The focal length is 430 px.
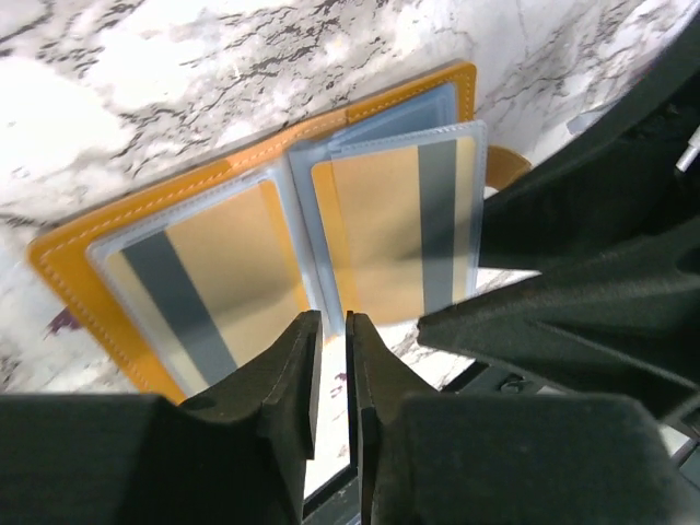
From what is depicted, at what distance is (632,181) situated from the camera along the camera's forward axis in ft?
0.472

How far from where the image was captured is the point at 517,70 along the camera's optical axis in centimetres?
18.6

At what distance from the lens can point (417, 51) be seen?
151 millimetres

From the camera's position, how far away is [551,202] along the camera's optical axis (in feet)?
0.502

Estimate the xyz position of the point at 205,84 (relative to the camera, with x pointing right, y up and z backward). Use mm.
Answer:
(-41, 50, -117)

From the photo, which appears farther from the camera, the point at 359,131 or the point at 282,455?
the point at 359,131

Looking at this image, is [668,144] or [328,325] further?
[328,325]

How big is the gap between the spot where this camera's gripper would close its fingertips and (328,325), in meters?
0.042

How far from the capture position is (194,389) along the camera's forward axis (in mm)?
160

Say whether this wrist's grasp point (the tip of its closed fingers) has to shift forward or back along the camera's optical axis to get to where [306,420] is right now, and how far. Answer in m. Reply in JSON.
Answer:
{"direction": "back", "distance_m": 0.042}

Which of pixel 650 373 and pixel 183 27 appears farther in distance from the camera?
pixel 650 373

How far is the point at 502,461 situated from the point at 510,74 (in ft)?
0.629

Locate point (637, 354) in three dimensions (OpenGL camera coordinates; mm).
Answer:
(82, -25, -123)

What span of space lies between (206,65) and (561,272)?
11.4 centimetres

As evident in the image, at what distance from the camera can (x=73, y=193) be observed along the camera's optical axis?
112 millimetres

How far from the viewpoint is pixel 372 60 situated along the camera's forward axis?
143 mm

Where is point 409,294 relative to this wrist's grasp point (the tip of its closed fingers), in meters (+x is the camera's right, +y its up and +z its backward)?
(0.030, 0.007, -0.031)

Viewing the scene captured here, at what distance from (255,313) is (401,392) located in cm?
9.2

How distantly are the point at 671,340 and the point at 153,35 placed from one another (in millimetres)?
165

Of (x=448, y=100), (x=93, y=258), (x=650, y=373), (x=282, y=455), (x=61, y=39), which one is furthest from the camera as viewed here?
(x=448, y=100)

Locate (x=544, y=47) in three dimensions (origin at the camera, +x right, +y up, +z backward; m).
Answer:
(0.085, 0.098, -0.188)

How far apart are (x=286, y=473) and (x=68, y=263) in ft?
0.272

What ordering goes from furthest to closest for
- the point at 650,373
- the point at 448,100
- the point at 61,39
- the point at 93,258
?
1. the point at 448,100
2. the point at 650,373
3. the point at 93,258
4. the point at 61,39

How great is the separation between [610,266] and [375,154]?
0.246 feet

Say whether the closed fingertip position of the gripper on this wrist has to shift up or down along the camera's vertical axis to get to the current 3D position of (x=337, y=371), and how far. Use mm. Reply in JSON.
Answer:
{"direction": "down", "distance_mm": 36}

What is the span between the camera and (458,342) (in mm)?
140

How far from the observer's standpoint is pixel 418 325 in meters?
0.144
